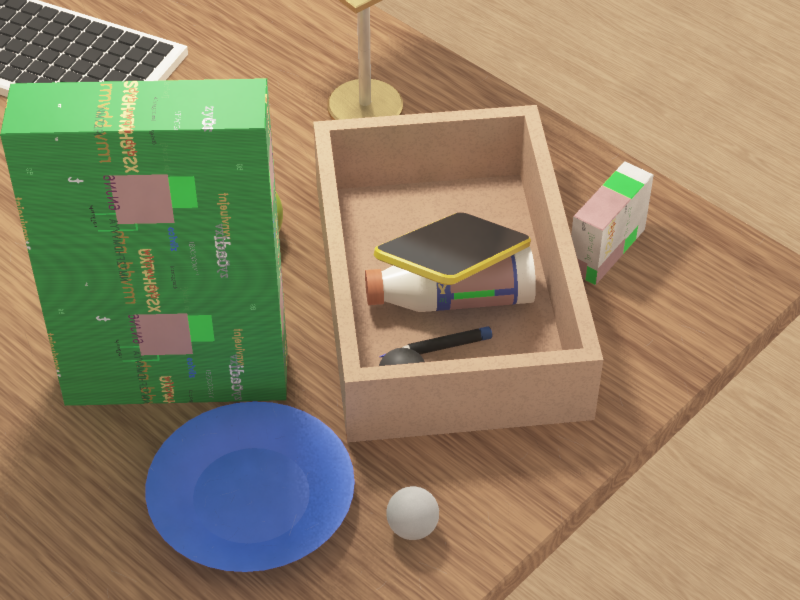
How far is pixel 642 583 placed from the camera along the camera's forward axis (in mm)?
2280

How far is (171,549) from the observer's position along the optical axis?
4.034 ft

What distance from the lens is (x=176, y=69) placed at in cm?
160.7

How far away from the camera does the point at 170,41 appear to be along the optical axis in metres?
1.614

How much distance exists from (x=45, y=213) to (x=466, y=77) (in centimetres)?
56.4

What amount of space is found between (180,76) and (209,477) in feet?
1.611

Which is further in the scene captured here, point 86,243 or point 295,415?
point 295,415

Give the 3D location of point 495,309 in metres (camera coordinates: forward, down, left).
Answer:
(1.390, 0.008, -0.081)

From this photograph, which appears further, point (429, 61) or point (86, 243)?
point (429, 61)

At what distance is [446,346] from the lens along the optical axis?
135.4 cm

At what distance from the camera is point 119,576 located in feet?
3.981

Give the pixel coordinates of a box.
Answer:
(152,237)

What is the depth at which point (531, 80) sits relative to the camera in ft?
9.871

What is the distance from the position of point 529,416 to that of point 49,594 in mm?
394

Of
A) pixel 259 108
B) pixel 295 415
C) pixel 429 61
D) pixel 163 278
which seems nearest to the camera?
pixel 259 108

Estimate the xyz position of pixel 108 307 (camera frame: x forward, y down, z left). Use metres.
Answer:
(1.236, 0.006, 0.221)

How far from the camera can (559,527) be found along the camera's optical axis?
1.245m

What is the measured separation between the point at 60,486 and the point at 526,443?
36.7cm
